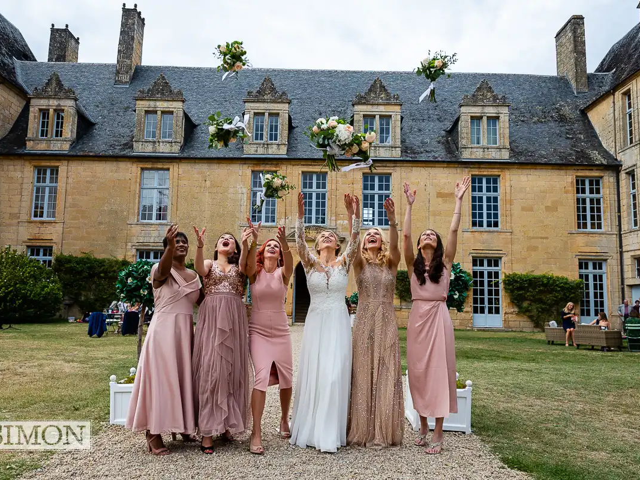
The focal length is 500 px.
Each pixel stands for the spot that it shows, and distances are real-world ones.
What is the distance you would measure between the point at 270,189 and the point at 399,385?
2.26 metres

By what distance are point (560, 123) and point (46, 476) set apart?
21545 millimetres

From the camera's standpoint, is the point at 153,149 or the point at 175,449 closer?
the point at 175,449

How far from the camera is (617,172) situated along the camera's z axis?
745 inches

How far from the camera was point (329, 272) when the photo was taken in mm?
4459

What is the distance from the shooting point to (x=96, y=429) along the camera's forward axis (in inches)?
178

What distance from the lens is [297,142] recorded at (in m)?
19.4

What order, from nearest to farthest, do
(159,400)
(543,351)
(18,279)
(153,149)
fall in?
(159,400) < (543,351) < (18,279) < (153,149)

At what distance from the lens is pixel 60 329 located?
1484 centimetres

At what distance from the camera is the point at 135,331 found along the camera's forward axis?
13750 mm

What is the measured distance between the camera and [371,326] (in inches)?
174

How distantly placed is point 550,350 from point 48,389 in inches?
421

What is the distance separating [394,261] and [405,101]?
17901 millimetres

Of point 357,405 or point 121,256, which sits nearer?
point 357,405

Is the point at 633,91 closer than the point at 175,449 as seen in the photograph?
No

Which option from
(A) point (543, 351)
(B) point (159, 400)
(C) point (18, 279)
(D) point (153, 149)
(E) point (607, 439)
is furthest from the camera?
(D) point (153, 149)

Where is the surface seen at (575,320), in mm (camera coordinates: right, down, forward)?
(7117, 2230, 14074)

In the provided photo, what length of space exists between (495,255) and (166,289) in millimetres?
16620

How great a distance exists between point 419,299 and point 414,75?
20.1 meters

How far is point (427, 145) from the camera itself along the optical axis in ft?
64.1

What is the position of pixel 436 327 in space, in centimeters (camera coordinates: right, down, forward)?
(102, 76, 438)

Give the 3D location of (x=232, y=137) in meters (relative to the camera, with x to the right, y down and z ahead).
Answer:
(-0.88, -1.03, 5.00)

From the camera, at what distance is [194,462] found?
3723 mm
